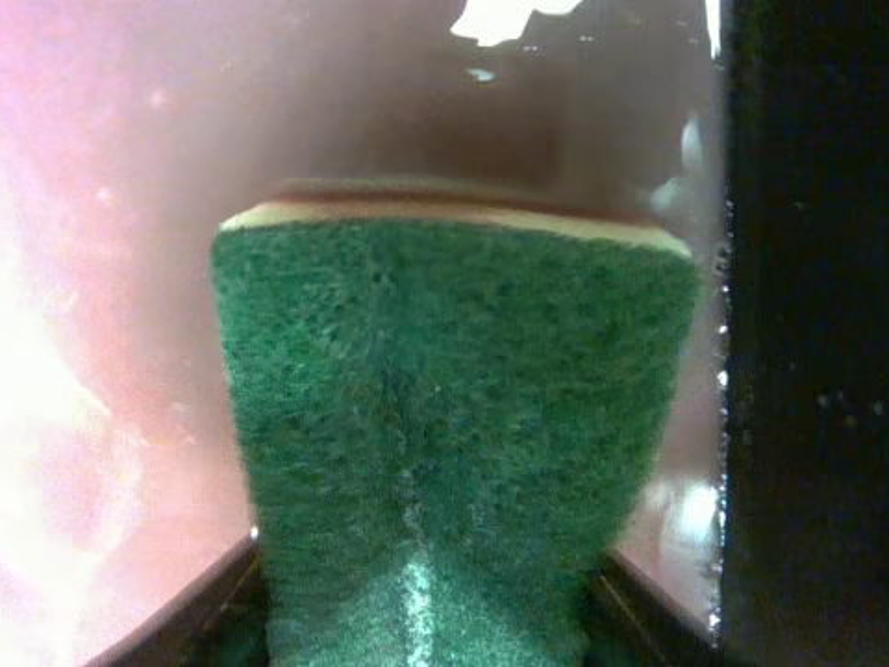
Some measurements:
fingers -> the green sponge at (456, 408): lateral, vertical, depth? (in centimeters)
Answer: 0.4 cm to the right, then 3.3 cm up, then 1.1 cm back.
